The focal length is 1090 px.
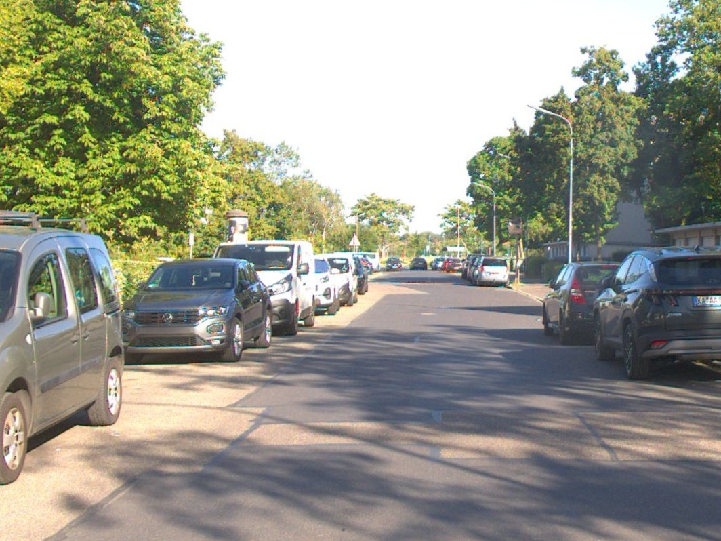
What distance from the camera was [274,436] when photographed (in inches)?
397

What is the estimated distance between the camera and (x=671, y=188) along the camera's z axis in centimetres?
5783

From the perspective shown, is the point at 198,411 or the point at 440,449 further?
the point at 198,411

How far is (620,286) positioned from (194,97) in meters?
15.0

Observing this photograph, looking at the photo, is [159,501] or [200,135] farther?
[200,135]

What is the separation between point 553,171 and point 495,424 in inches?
1935

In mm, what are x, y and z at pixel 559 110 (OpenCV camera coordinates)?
(10472, -8060, 56902)

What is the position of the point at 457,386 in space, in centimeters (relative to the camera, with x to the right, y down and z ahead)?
(121, 138, 1363)

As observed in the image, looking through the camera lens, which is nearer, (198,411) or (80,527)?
(80,527)

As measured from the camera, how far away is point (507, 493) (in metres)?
7.24

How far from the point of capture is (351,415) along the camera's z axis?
11.3 metres

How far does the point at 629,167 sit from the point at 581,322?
41341mm

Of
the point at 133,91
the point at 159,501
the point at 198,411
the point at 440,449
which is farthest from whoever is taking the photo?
the point at 133,91

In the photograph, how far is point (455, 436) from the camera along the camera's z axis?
9744 millimetres

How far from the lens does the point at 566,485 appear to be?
7.58m

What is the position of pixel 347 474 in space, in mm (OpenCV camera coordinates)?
(-90, 1430, 8098)

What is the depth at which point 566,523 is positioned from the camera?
6.48m

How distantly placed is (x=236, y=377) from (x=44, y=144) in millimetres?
16940

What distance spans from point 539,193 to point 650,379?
1817 inches

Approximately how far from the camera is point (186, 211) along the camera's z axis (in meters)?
29.7

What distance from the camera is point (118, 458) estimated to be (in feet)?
30.0

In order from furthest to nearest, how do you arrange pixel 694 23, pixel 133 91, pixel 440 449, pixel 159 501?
1. pixel 694 23
2. pixel 133 91
3. pixel 440 449
4. pixel 159 501

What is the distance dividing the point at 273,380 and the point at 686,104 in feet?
149
